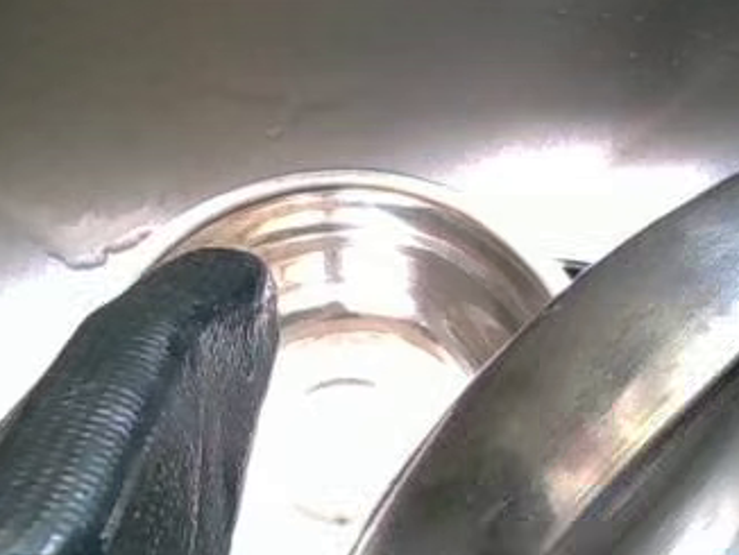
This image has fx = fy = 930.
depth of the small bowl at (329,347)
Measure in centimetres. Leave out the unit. 31
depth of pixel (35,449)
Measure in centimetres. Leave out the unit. 6
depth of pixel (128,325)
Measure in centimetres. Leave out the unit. 8
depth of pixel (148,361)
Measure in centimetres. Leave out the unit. 7
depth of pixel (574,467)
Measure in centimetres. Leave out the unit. 8
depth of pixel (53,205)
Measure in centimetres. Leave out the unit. 32
